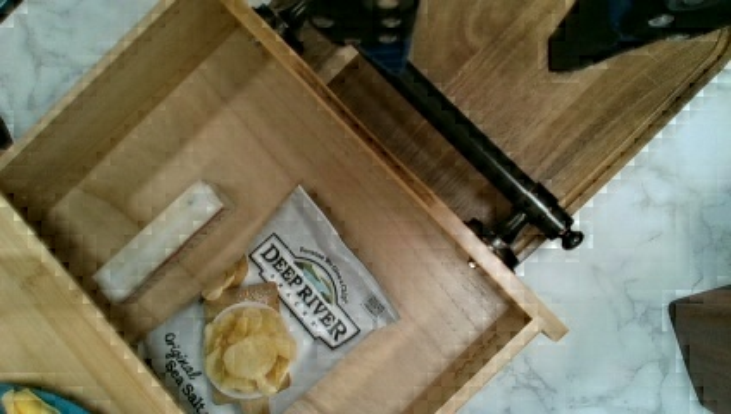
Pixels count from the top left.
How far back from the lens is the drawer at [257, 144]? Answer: 0.451 m
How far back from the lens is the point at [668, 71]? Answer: 0.432 m
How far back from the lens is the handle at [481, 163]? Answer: 0.375 m
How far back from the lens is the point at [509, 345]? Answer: 0.341 m
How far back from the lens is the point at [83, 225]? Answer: 0.458 m
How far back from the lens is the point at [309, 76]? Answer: 0.365 m
